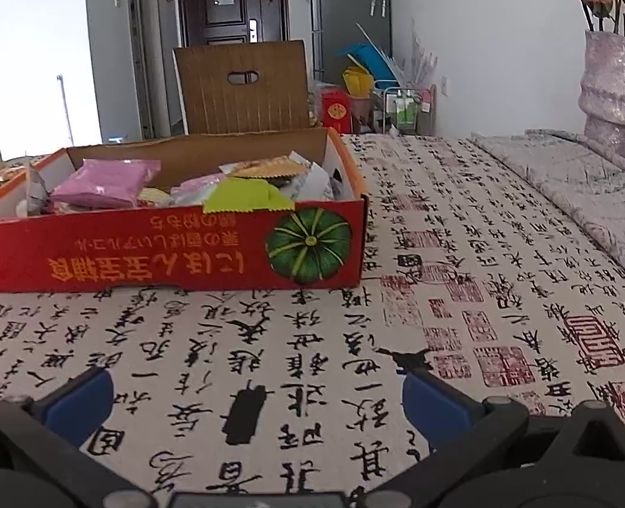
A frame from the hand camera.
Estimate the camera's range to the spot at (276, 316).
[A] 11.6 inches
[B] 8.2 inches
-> A
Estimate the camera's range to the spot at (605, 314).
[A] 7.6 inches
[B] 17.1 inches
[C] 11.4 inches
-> C
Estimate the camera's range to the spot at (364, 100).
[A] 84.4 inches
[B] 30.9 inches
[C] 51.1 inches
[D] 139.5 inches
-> A
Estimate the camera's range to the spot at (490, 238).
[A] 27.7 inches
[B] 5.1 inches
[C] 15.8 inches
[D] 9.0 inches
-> C
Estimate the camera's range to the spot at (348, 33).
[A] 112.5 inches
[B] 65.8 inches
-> A
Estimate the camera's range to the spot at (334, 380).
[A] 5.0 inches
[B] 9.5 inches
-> B
